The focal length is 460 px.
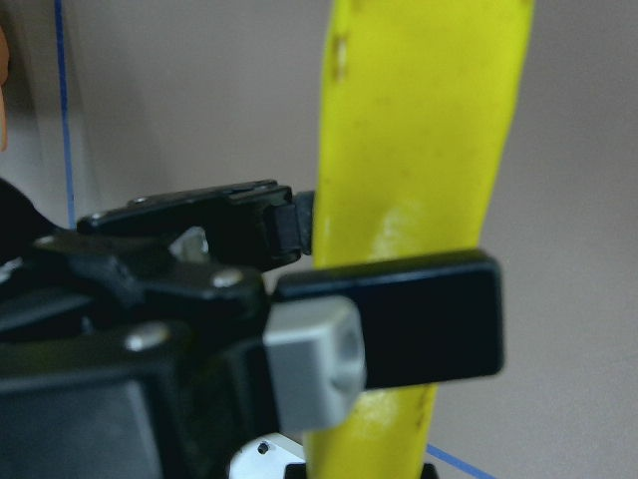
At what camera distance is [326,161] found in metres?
0.106

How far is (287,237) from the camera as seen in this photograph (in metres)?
0.152

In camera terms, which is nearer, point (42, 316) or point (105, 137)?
point (42, 316)

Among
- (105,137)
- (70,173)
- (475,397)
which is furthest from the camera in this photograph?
(70,173)

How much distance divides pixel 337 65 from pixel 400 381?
0.066 m

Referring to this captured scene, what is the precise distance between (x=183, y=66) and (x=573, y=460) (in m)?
0.447

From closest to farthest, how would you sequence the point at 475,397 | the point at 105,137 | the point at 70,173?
the point at 475,397 < the point at 105,137 < the point at 70,173

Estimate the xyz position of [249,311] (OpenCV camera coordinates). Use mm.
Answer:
(-12, 13, 81)

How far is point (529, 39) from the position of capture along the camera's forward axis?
28.1 cm

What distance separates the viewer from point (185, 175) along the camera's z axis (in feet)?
1.422

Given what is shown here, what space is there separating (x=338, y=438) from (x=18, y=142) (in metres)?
0.567

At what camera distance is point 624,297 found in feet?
0.978

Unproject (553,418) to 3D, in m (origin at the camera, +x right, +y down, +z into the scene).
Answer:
(0.178, 0.137, 0.348)

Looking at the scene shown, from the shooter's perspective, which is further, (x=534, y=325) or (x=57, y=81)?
(x=57, y=81)

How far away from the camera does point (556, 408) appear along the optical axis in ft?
1.129

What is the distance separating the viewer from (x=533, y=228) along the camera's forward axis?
0.310m

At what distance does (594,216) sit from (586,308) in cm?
6.6

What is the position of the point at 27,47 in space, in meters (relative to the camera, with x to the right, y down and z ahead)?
(-0.302, -0.197, 0.474)

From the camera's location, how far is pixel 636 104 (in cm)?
26.2

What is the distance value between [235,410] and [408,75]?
7.3 cm

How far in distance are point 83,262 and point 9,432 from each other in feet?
0.118

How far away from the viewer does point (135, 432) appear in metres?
0.063

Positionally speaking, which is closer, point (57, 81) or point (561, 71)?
point (561, 71)
